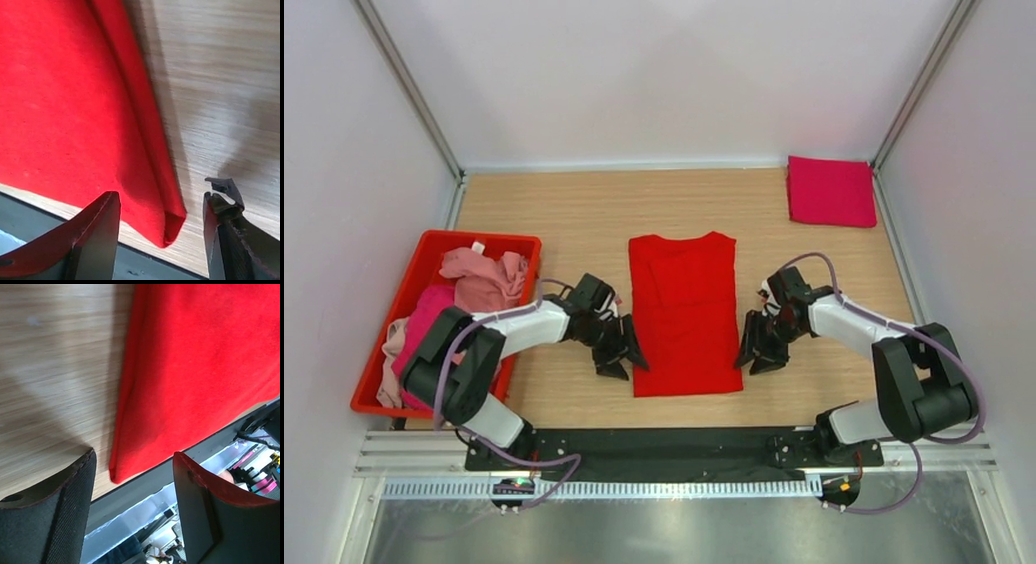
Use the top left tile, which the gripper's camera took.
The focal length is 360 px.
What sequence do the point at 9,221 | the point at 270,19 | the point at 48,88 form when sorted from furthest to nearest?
1. the point at 9,221
2. the point at 48,88
3. the point at 270,19

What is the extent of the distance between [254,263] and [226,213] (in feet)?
0.14

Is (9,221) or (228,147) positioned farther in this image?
(9,221)

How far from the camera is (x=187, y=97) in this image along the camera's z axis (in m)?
0.12

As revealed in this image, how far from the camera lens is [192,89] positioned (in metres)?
0.12

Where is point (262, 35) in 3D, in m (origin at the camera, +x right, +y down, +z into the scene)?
(0.031, -0.026, 0.089)

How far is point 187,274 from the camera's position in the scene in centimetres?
24.3

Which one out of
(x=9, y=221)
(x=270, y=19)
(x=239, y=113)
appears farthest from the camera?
(x=9, y=221)

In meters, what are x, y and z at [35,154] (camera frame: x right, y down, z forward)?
(-0.050, 0.007, 0.176)

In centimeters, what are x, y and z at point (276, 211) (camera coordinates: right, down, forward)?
(5.5, 2.9, 13.9)

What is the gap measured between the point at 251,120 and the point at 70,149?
81 millimetres

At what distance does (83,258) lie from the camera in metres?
0.09

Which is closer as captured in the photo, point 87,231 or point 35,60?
point 87,231

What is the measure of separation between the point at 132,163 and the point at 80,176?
0.04m

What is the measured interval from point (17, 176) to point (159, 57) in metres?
0.13

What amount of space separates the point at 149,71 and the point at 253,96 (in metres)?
0.04

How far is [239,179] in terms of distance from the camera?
13.6 cm

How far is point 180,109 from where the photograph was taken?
0.12 meters

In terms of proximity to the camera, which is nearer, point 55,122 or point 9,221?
point 55,122

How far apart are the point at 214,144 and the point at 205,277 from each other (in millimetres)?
140

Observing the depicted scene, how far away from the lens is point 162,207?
0.16 meters

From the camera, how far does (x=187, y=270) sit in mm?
241

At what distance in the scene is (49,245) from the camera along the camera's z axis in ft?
0.29
